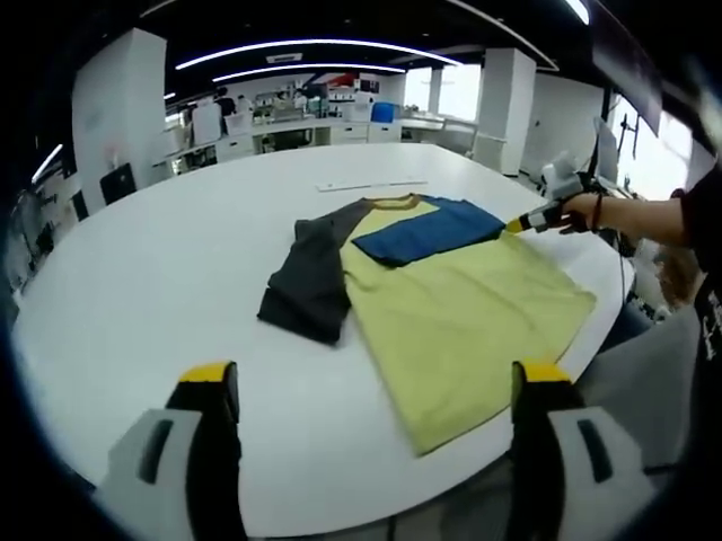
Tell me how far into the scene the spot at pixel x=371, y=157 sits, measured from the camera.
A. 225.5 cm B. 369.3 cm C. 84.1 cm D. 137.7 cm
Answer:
C
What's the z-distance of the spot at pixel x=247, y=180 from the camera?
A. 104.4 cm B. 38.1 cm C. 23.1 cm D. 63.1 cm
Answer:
D
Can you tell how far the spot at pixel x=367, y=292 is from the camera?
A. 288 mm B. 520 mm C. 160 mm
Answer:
A
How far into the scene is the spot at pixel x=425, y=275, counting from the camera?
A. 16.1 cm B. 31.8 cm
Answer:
B
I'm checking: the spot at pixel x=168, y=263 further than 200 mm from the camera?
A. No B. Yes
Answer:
B
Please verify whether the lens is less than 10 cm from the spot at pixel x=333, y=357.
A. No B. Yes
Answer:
A
